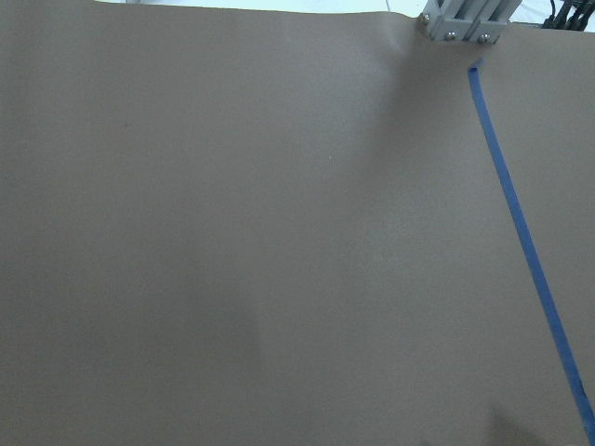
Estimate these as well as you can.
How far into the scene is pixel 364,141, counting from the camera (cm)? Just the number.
32.5
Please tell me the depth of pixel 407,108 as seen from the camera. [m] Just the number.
0.346
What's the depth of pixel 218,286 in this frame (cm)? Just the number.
26.3
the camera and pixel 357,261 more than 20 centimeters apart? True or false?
true
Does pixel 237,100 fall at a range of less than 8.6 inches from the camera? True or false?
false
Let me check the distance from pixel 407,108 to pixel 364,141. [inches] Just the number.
2.1
